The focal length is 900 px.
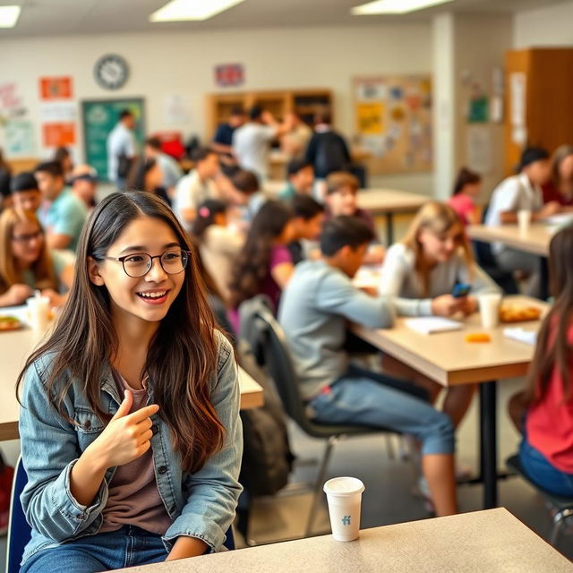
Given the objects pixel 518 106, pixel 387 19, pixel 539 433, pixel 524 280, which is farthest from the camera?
pixel 518 106

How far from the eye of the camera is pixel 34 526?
153cm

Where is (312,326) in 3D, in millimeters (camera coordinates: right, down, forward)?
(83, 130, 2932)

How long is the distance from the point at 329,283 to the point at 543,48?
610 cm

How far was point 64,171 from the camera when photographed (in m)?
5.82

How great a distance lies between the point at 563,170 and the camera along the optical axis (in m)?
5.44

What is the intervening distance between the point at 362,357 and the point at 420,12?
159 centimetres

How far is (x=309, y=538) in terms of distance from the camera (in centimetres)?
137

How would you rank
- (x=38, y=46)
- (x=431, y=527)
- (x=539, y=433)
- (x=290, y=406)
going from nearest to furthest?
(x=431, y=527) → (x=539, y=433) → (x=290, y=406) → (x=38, y=46)

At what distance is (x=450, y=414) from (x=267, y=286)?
1.05 metres

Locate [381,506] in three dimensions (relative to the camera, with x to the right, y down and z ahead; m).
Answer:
(0.33, 0.76, 3.10)

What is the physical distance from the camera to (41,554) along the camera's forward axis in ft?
5.00

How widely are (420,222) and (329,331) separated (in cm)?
57

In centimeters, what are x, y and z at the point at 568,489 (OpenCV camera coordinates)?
(72, 52, 228)

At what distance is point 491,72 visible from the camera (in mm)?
8617

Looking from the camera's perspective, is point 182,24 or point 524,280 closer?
point 182,24

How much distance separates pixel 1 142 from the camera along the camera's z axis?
960 cm

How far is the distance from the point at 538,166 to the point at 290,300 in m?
2.82

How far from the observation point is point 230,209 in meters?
5.61

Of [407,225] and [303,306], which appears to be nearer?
[303,306]

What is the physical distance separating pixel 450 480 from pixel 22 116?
792cm

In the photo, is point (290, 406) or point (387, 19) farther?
point (387, 19)

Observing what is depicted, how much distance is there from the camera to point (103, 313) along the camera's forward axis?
1582mm
